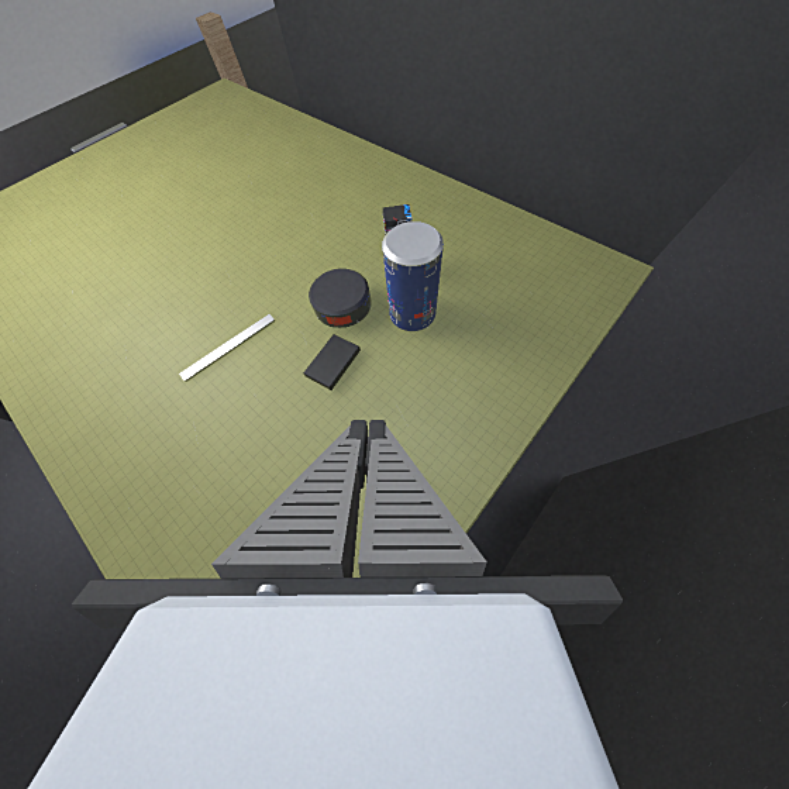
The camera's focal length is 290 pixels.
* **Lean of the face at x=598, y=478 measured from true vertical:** 0°
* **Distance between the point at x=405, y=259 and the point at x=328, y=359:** 0.16 m
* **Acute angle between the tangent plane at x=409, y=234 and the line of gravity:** 90°
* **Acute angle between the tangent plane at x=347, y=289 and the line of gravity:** 90°
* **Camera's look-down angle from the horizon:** 66°
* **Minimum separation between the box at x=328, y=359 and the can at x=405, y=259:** 0.06 m
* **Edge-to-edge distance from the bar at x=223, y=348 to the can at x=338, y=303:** 0.06 m
